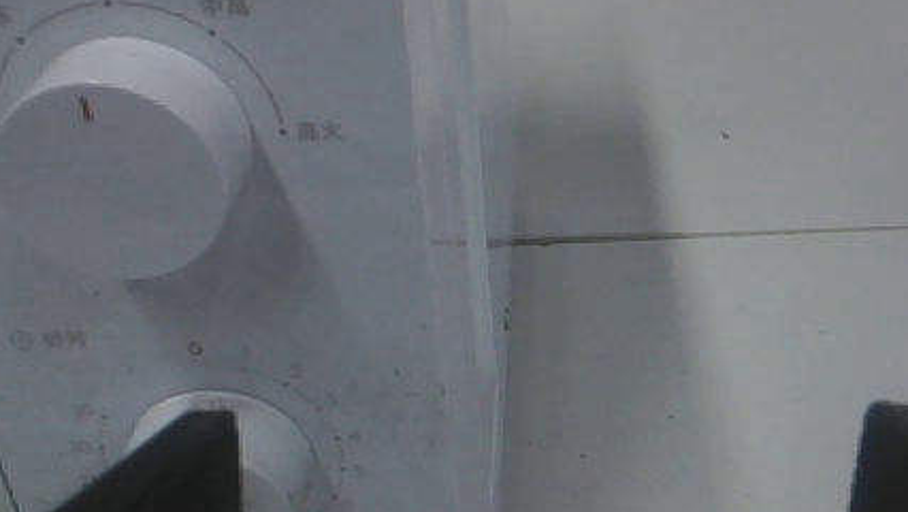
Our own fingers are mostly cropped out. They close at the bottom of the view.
(1) Does the TCP fall short of the round button at (126, 146) after 20mm along its heading?
Solution: Yes
(2) I need to point straight at the round button at (126, 146). How much left/right, how much up/down? A rough figure will do.
Solution: 64mm to the left and 21mm up
